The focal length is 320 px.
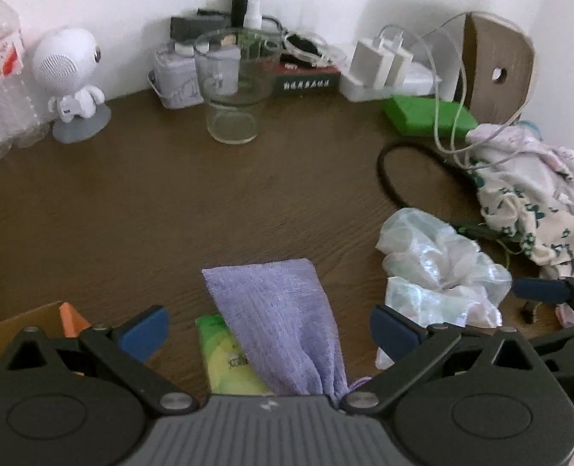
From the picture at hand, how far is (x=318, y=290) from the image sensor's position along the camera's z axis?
0.757ft

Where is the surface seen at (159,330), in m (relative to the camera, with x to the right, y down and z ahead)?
(-0.051, 0.039, 0.117)

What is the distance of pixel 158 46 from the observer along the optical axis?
1.123 ft

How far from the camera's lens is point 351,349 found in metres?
0.23

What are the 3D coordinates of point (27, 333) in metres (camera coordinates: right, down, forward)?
(-0.079, 0.031, 0.070)

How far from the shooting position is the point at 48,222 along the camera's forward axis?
247 mm

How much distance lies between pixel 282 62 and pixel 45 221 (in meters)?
0.36

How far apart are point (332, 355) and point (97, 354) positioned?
159 millimetres

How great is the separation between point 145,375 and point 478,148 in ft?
1.37

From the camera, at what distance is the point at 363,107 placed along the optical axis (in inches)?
16.55

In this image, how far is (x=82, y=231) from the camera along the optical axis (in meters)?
0.25

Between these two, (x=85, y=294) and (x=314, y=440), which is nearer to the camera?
(x=314, y=440)

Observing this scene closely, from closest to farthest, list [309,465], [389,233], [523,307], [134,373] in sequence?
[309,465], [134,373], [389,233], [523,307]

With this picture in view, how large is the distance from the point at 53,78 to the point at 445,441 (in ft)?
1.29

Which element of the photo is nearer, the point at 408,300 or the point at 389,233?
the point at 408,300

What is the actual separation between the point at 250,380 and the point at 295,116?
31.1 cm

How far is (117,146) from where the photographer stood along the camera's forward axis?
0.31m

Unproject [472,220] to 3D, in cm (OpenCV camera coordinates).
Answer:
(22.0, -1.4, 33.2)

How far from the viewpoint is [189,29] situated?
317mm

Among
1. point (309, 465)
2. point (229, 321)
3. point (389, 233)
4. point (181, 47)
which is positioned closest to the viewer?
point (309, 465)

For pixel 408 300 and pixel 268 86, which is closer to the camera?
pixel 408 300

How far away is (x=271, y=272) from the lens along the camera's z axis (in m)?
0.22

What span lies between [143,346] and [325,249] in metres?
0.20
